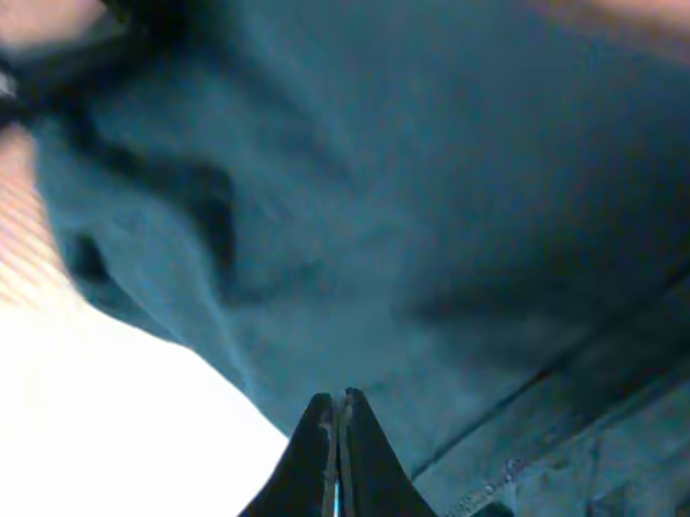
(1) Which is at a greater distance from the camera, the garment at (384, 187) or the spot at (145, 254)? Answer in a sentence.
Solution: When the garment at (384, 187) and the spot at (145, 254) are compared by camera distance, the farther is the spot at (145, 254).
(2) If I'm looking through this camera, how far away is the spot at (220, 194)? Answer in a sentence.
Solution: The estimated depth of the spot at (220, 194) from the camera is 188 millimeters.
(3) Which is further into the scene, the spot at (460, 211) or the spot at (63, 312)? Answer in a sentence.
Solution: Of the spot at (460, 211) and the spot at (63, 312), the camera is farther from the spot at (63, 312).
(4) Find which of the spot at (456, 494) and the spot at (676, 356) lies farther from the camera. Answer in a sentence.
Solution: Of the spot at (456, 494) and the spot at (676, 356), the more distant from the viewpoint is the spot at (456, 494).
